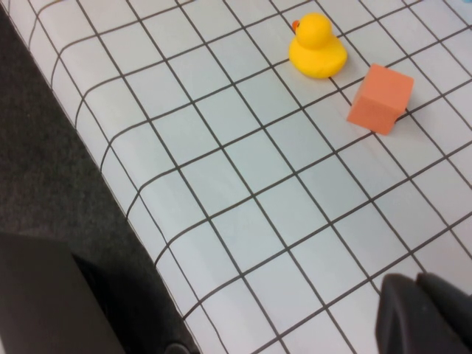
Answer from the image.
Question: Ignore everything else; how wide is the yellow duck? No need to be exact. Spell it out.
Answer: four centimetres

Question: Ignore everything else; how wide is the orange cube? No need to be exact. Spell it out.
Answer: four centimetres

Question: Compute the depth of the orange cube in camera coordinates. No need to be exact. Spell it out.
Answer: thirty-five centimetres

